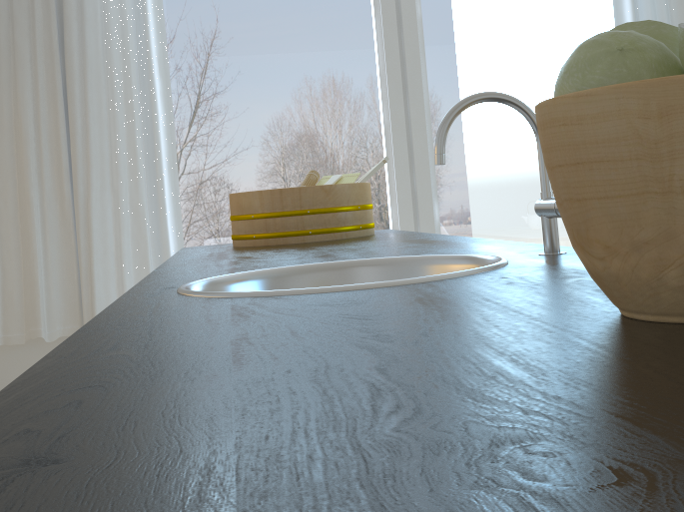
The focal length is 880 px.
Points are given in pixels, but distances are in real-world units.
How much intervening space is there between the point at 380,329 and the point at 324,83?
320 cm

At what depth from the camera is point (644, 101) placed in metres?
0.48

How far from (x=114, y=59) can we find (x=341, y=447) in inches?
131

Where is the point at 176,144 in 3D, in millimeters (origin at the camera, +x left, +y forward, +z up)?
(683, 3644, 461)

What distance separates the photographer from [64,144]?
3.41m

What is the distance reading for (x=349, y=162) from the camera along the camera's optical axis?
374 cm

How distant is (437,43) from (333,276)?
8.85 feet

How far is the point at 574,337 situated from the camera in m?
0.51

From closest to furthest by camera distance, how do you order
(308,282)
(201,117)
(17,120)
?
(308,282) → (17,120) → (201,117)

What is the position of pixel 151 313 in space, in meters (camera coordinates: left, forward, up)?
(0.18, 0.84, -0.05)

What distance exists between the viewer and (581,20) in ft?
12.6

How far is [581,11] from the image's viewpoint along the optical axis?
384 cm

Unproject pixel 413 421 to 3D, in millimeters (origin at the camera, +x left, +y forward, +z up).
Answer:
(-28, 354, -64)

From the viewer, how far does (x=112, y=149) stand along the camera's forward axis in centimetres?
343

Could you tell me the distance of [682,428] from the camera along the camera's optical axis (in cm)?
31

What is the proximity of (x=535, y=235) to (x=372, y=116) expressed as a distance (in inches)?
34.9

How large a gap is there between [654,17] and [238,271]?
3003mm

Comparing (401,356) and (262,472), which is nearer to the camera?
(262,472)

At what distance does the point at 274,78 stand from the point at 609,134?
3.29 metres

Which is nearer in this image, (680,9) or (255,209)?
(255,209)

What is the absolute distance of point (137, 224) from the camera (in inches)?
136

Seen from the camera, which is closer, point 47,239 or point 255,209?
point 255,209

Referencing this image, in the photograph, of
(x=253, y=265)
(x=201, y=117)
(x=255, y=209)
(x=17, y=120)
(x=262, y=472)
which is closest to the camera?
(x=262, y=472)
